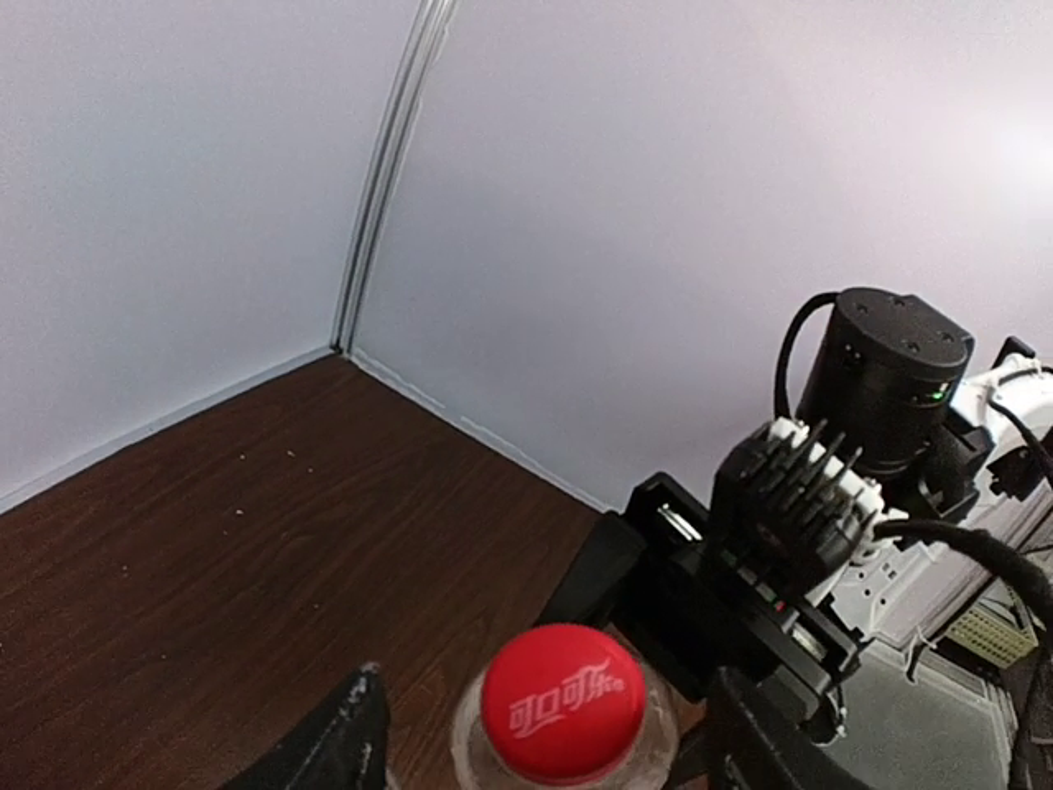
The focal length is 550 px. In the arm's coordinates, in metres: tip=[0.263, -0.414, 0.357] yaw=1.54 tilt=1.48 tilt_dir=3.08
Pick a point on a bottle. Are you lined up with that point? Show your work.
Bottle: at (565, 711)
Going straight down, the gripper lands at: (546, 699)
Error right in the picture ≈ 0.000 m
Error up in the picture ≈ -0.007 m
Picture right, in the arm's axes = (cos(yaw), sin(yaw)) = (cos(1.54), sin(1.54)) = (0.031, 1.000)
Picture up, in the arm's axes = (-sin(yaw), cos(yaw)) = (-1.000, 0.031)
Move = error right · picture right + error up · picture up = 0.000 · (0.031, 1.000) + (-0.007) · (-1.000, 0.031) = (0.007, 0.000) m
Goal = tip + move = (0.263, -0.414) + (0.007, 0.000) = (0.270, -0.414) m
Length of the move = √(0.007² + 0.000²) = 0.007 m
Lined up (within 0.02 m)? 0.007 < 0.02, so yes
